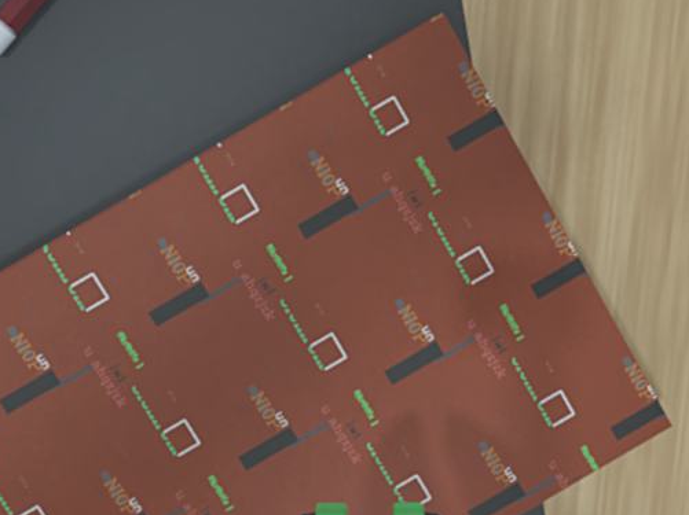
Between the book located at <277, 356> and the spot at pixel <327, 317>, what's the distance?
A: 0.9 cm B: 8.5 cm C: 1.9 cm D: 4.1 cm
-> C
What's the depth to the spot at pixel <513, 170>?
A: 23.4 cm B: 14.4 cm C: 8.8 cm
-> A
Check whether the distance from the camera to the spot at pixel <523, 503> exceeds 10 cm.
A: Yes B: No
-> A
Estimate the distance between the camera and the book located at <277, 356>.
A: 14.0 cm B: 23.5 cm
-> B
